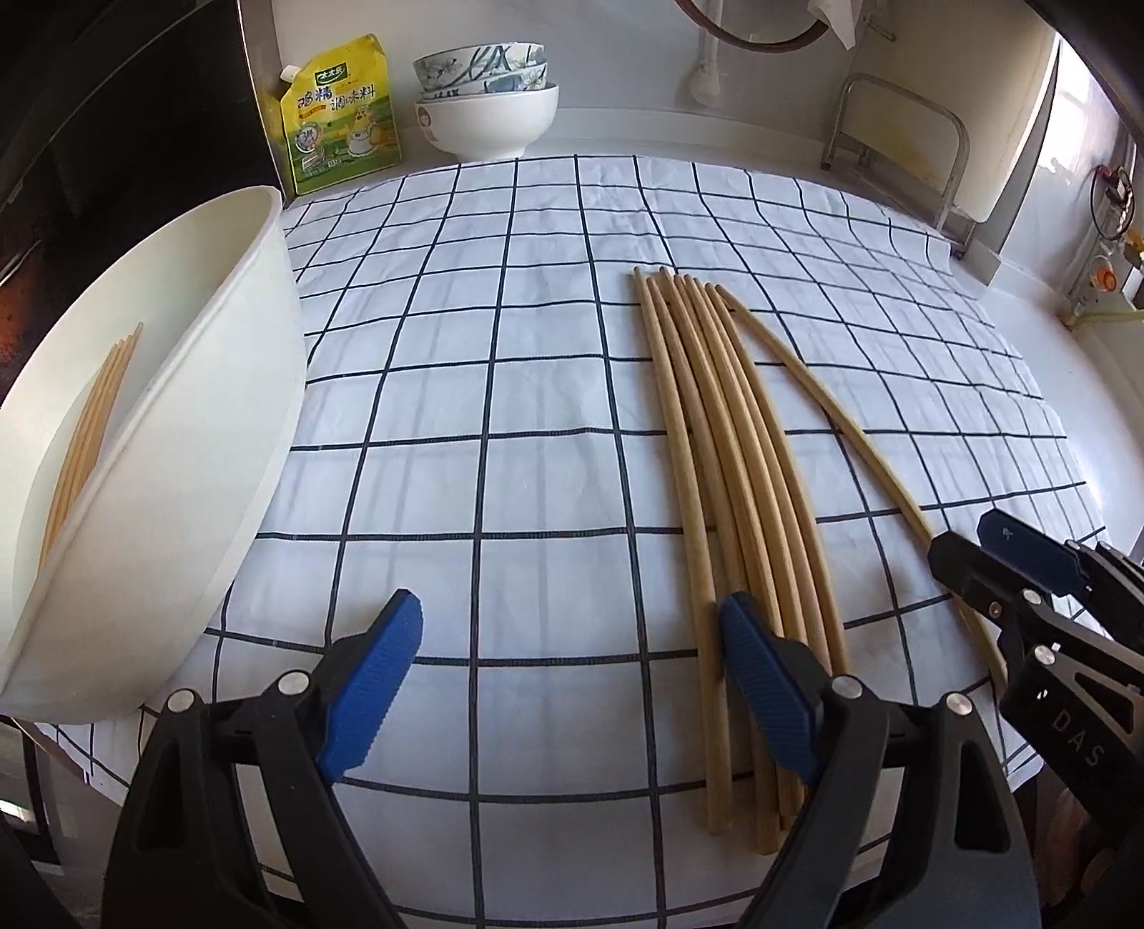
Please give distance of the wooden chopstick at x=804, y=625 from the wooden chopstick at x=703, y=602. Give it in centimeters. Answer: 3.3 cm
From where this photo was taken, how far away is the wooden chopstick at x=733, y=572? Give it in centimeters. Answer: 12.4 cm
